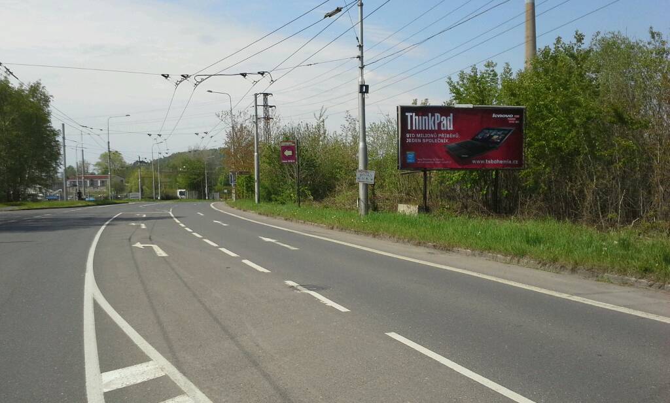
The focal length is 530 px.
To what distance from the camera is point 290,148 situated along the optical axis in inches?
1243

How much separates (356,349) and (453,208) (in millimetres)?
16398

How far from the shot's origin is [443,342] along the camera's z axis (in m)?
5.61

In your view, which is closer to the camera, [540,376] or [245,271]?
[540,376]

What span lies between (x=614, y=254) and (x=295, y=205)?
23304 mm

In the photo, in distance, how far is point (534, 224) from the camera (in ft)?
49.3

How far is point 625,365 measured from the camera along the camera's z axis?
4.88 meters

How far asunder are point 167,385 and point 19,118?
2504 inches

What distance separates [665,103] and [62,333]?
1609 cm

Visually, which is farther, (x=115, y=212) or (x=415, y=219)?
(x=115, y=212)

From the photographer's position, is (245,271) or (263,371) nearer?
(263,371)

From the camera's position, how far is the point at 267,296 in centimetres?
805

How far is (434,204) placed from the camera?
22.0 meters

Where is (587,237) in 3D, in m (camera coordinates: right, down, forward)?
(5.59, 0.80, 11.65)

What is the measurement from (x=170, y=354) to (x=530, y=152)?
16323 millimetres

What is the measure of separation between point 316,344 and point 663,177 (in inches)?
551

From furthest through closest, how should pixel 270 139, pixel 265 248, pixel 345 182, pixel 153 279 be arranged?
pixel 270 139 > pixel 345 182 > pixel 265 248 > pixel 153 279

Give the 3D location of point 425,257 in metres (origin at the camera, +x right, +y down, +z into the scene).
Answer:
(2.09, 1.29, 12.16)

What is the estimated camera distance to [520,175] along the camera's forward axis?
19.2 meters

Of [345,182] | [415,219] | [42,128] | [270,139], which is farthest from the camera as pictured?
[42,128]

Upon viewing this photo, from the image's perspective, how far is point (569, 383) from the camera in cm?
445

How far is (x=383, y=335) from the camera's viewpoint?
591cm

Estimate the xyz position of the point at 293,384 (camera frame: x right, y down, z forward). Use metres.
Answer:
(-0.35, 1.56, 4.49)
